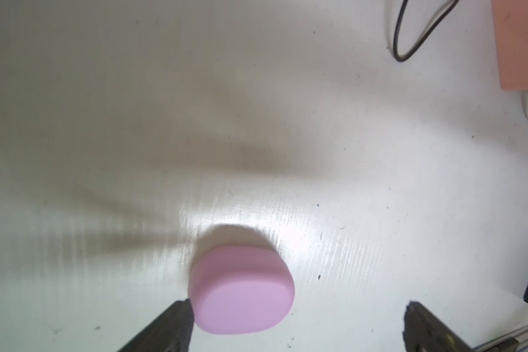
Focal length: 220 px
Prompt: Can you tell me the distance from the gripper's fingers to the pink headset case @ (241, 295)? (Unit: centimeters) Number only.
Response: 3.4

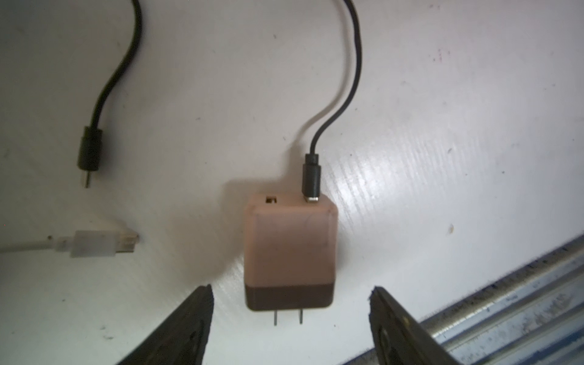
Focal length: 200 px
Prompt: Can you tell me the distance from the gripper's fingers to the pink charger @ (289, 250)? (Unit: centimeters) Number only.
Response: 2.4

